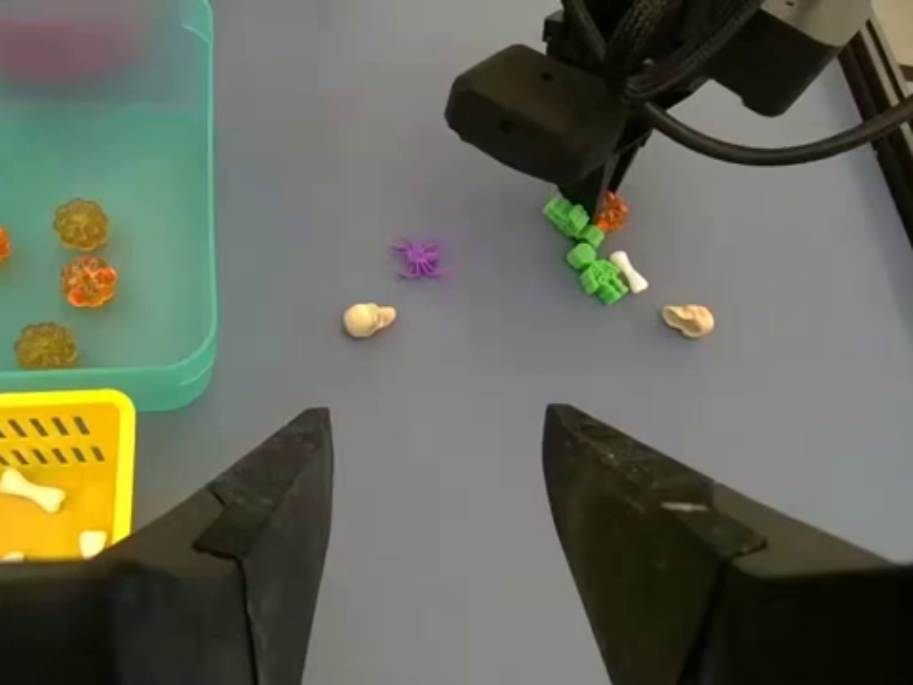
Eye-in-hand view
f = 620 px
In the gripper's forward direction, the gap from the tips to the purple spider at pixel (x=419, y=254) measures 8 in.
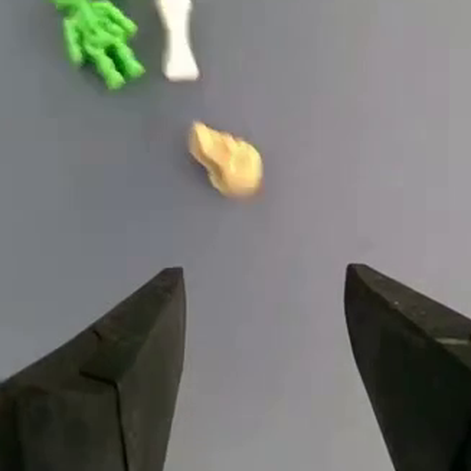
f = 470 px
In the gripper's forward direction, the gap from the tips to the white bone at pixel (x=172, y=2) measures 2 in.
